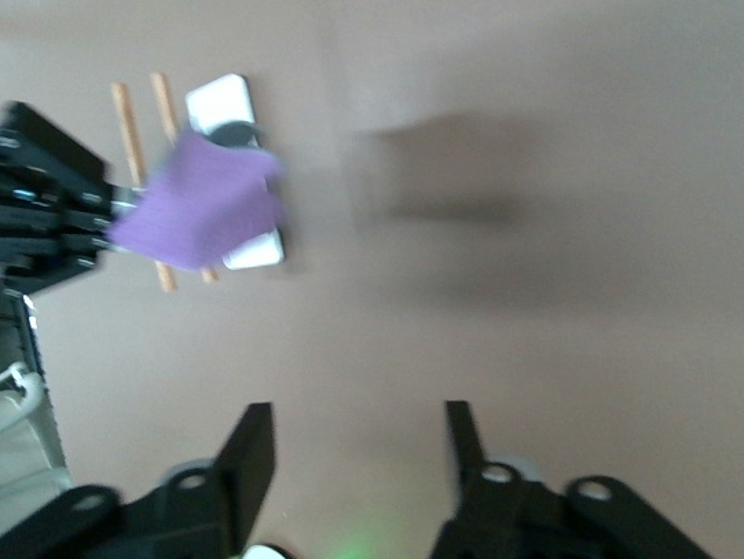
Relative to where the gripper currently aims, the purple towel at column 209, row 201 lies 11.3 cm to the left and 5.6 cm up.
The purple towel lies ahead of the gripper tips, along the gripper axis, by 20.5 cm.
